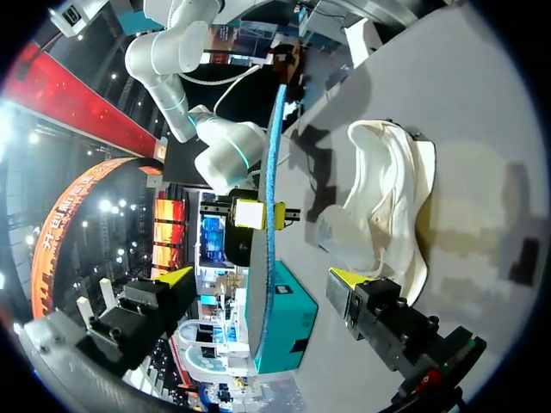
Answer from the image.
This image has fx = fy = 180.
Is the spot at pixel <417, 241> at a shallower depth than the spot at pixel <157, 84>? Yes
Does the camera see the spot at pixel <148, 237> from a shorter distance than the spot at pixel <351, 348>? No
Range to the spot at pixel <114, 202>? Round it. 4.2m
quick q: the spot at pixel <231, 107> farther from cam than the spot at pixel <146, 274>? No
